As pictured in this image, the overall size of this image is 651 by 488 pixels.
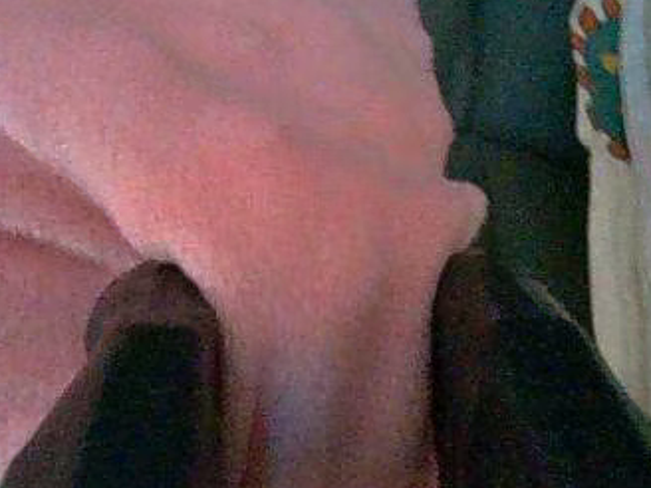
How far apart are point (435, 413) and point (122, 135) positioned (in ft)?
0.157

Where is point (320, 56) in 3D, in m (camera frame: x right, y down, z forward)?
(-0.001, -0.032, 0.137)

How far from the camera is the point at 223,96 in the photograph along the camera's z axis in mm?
103

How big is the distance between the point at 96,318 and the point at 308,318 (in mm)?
22

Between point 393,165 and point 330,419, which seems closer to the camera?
point 330,419

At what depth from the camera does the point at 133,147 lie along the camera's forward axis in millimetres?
92

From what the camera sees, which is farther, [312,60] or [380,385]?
[312,60]

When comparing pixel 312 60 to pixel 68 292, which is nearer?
pixel 68 292

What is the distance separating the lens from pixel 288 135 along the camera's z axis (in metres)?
0.100

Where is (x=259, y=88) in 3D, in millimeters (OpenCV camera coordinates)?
(-9, -22, 111)

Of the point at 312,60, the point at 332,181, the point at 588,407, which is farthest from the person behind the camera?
the point at 312,60

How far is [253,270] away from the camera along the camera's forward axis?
0.271ft

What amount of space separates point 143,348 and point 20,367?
1.43 inches

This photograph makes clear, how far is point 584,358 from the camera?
0.072m

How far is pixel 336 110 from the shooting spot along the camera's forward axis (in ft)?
0.387

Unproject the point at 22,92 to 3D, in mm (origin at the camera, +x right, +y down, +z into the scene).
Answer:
(-39, -19, 100)

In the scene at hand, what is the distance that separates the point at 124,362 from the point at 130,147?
32 mm

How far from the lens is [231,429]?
3.16 inches

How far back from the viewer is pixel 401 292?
0.087m

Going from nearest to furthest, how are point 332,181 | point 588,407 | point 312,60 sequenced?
1. point 588,407
2. point 332,181
3. point 312,60

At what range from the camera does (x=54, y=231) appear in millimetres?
97

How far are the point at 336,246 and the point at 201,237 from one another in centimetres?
1.5
